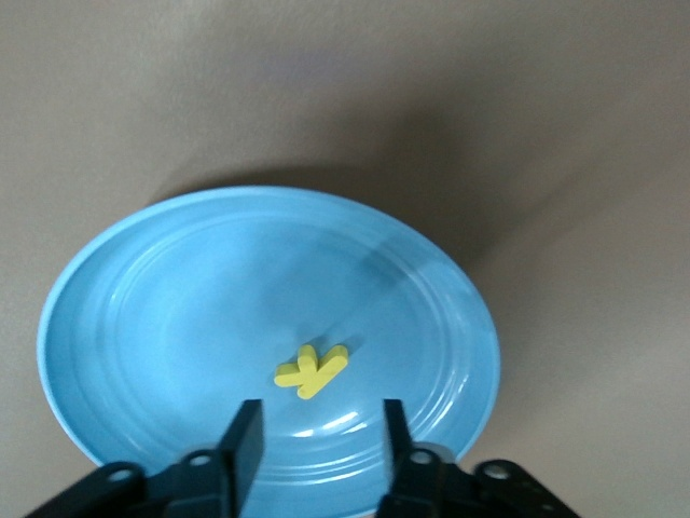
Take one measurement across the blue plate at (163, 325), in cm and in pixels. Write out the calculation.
Physical span ≈ 18.9 cm
Opposite edges: (61, 273), (483, 426)
Span in the image = √((483 - 61)² + (426 - 273)²) = 449 px
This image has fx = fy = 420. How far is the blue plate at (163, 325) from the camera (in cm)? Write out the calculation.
Depth = focal length · physical span / span in the image = 420 · 18.9 / 449 = 17.7 cm
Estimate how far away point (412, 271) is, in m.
0.17
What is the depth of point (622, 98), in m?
0.16
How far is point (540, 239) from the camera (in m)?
0.18
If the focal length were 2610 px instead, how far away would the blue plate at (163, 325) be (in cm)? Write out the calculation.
Depth = focal length · physical span / span in the image = 2610 · 18.9 / 449 = 109.9 cm
